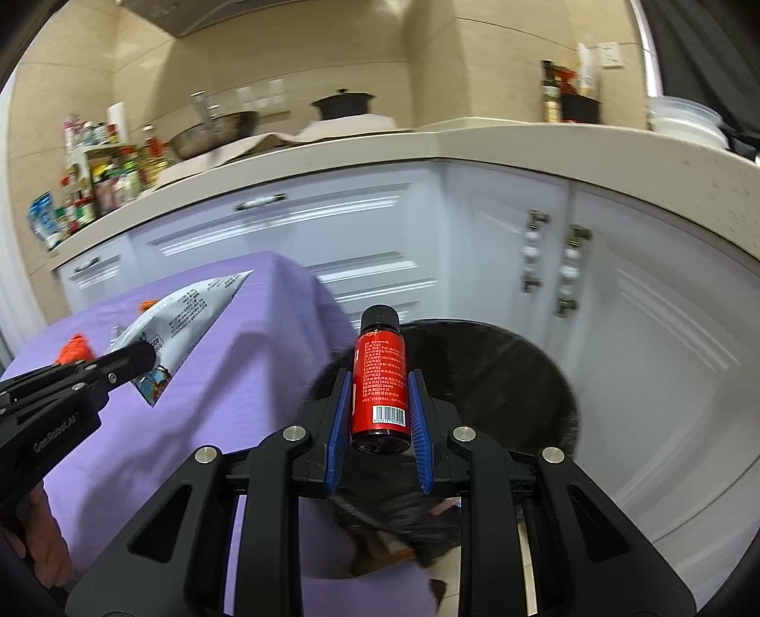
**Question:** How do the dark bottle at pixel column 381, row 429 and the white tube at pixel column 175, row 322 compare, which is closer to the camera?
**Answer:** dark bottle

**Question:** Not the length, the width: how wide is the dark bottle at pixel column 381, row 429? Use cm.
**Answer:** 2.1

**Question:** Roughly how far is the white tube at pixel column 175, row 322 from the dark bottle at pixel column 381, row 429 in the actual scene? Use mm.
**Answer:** 146

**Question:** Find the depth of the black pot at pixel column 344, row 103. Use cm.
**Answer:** 71.3

